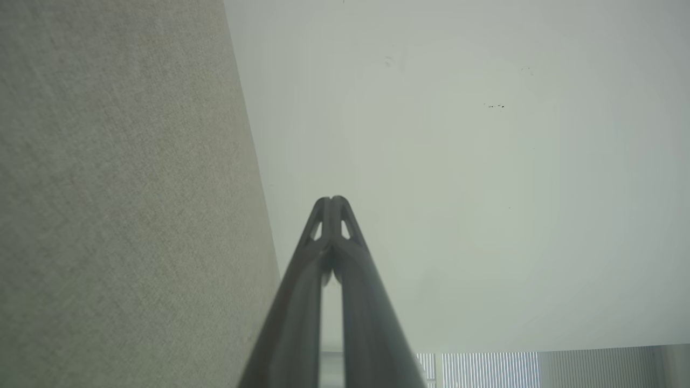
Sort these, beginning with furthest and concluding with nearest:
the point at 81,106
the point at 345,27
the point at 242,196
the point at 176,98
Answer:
the point at 345,27
the point at 242,196
the point at 176,98
the point at 81,106

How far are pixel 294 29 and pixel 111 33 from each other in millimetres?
421

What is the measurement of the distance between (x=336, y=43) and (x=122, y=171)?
47.5 cm

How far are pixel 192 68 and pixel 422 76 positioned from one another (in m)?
0.466

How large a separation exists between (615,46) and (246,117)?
29.59 inches

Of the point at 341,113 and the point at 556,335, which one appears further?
the point at 556,335

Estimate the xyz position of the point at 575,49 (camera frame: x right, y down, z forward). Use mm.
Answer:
(490, -287, 525)

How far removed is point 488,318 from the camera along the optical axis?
917 mm

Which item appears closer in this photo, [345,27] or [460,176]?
[345,27]

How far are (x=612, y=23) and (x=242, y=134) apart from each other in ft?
2.442

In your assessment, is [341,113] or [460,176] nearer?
[341,113]

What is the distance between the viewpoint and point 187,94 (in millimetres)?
229

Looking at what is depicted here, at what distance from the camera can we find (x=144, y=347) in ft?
0.587

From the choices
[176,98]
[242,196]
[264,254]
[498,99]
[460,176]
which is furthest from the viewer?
[460,176]

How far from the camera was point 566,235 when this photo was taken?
0.765 metres

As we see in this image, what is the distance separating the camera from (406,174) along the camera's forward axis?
69.2cm

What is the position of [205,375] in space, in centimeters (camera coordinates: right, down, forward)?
(-13.6, 18.9, 25.2)

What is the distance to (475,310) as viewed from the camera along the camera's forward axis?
90.7 centimetres

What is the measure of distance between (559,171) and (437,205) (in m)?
0.324

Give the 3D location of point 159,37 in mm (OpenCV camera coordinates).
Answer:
(-139, -113, 194)

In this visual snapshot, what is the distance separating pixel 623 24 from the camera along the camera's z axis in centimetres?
49.0

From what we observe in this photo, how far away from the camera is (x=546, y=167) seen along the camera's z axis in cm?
67.8

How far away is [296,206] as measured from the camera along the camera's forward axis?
0.747m
